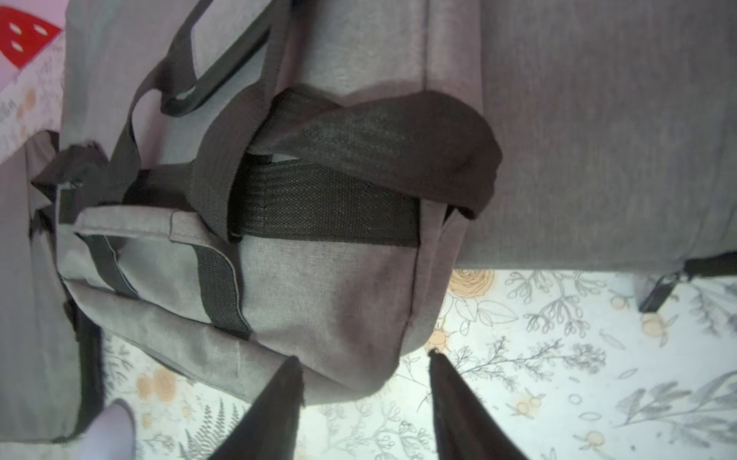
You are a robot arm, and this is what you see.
1. Which is closer to where the photo was taken from, the point at <277, 170> or the point at <545, 295>?
The point at <277, 170>.
2. camera to the point at <323, 48> distance pls
4.6 in.
3. Next, the distance between the point at <644, 149> and the point at <663, 43>.
1.5 in.
4. The point at <663, 43> is how far from the camera?
4.2 in.
5. What is the distance between the camera and the point at <287, 150>?
4.2 in.
6. What's the distance from my viewpoint to the point at <644, 149>?
4.4 in.
